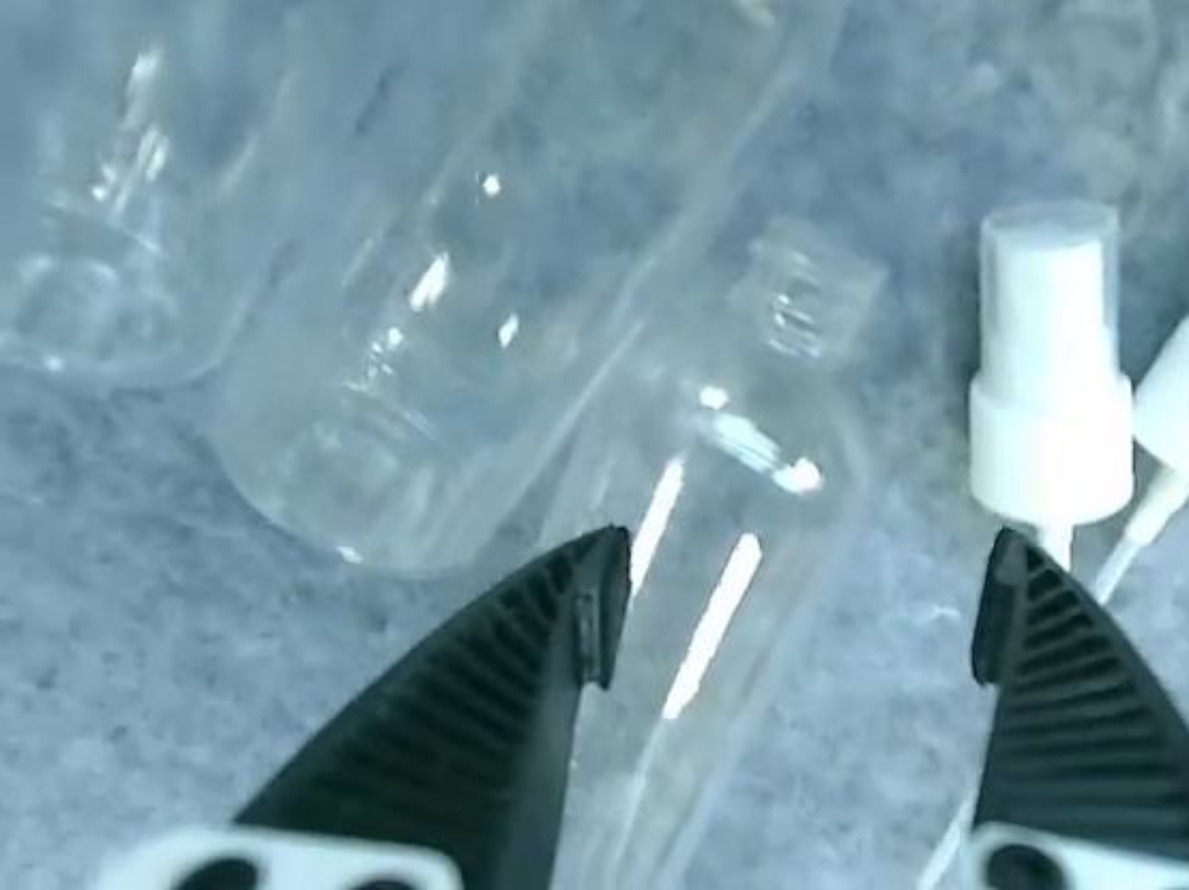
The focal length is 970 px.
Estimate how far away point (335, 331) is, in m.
0.143
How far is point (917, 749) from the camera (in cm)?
16.8
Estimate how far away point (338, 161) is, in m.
0.134
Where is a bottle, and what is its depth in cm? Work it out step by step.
Location: (644, 5)
Edge pixels: (361, 120), (693, 261)
Span in pixels = sqrt((693 - 361)^2 + (261 - 120)^2) = 361 px
Physical span: about 4.9 cm
Depth = focal length * physical span / span in pixels = 970 * 4.9 / 361 = 13.2 cm
